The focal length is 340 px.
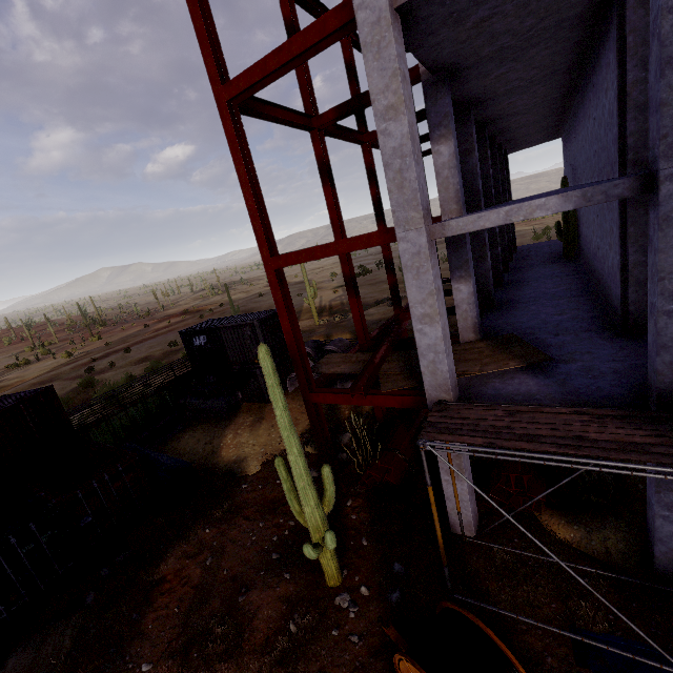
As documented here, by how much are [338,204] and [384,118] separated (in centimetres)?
590

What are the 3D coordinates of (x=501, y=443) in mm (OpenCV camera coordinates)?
(2816, 1826, 5758)

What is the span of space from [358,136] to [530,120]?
10.2m

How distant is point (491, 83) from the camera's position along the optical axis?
10.7 metres

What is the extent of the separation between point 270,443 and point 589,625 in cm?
1166

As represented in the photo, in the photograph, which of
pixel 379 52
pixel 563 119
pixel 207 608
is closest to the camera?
pixel 379 52

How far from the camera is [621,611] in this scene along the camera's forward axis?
6.46 meters

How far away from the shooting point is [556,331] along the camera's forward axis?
1026cm

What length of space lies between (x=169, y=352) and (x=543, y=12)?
184 ft

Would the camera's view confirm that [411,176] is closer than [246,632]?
Yes

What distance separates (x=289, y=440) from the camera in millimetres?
7211

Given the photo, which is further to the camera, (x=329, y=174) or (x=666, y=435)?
(x=329, y=174)

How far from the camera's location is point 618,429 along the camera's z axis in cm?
536

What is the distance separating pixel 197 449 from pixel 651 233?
683 inches

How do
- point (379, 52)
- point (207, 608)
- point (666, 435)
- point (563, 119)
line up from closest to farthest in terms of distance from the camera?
point (666, 435) → point (379, 52) → point (207, 608) → point (563, 119)

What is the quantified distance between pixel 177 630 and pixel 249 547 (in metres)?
2.43

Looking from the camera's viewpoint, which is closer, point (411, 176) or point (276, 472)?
point (411, 176)

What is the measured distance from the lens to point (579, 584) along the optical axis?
7078mm

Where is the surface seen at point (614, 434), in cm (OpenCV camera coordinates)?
(437, 155, 529)

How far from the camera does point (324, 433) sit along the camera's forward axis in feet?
35.0

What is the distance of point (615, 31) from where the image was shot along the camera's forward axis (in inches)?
290

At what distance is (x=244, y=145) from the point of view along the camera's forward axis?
8.51 m

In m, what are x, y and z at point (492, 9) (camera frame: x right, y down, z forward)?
(3.09, -6.47, 6.67)
